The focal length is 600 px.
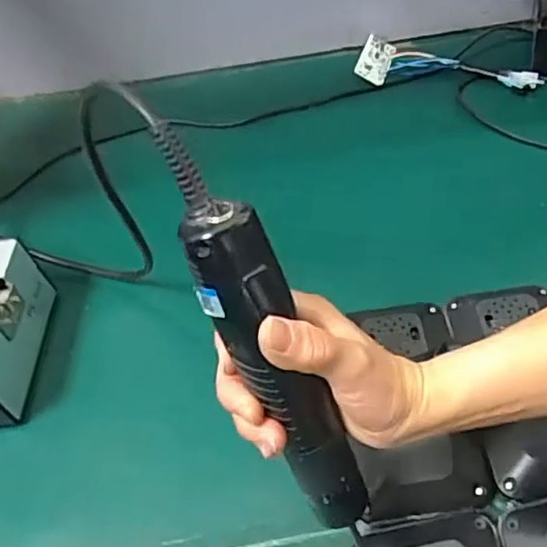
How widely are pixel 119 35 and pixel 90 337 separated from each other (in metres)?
0.45

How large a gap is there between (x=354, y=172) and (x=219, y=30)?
0.32m

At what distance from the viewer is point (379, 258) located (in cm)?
60.4

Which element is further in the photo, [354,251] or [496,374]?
[354,251]

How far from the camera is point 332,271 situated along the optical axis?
2.000 feet

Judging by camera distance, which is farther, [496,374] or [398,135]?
[398,135]

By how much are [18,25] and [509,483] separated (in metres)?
0.75

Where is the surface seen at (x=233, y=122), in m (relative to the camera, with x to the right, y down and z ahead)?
(-0.045, -0.177, 0.691)

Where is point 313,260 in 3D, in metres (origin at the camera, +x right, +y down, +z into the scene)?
(0.043, -0.015, 0.608)

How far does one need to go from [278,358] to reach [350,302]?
356 millimetres

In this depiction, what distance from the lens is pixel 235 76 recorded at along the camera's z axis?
29.26 inches

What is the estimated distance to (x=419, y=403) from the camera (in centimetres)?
30.7

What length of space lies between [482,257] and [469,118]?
0.534ft

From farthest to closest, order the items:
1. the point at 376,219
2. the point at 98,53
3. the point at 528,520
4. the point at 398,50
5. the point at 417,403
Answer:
the point at 98,53, the point at 398,50, the point at 376,219, the point at 528,520, the point at 417,403

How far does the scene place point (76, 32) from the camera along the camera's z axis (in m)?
0.79

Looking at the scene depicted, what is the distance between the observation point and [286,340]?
10.44 inches

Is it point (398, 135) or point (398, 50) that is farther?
point (398, 50)

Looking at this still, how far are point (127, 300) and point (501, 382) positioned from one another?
356 mm

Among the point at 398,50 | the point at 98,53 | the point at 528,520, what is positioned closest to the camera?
the point at 528,520

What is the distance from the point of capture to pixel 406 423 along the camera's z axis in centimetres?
30.6

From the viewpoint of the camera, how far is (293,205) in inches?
24.29

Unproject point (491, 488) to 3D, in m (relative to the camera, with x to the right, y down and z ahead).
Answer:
(0.146, 0.141, 0.397)

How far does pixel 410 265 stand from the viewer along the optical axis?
0.60m
